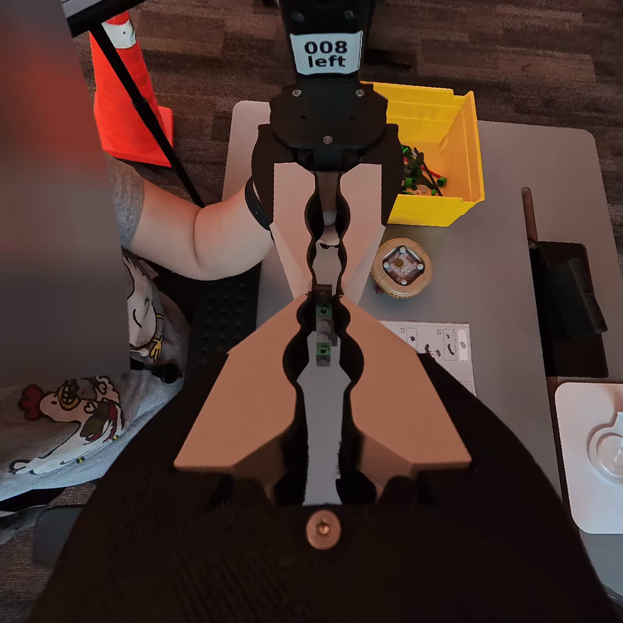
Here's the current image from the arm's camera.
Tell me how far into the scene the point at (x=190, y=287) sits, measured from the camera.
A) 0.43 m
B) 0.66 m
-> B) 0.66 m
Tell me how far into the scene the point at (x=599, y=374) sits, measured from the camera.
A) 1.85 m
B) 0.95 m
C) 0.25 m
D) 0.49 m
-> D) 0.49 m
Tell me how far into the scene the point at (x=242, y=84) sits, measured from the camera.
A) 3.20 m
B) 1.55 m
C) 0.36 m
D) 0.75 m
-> B) 1.55 m
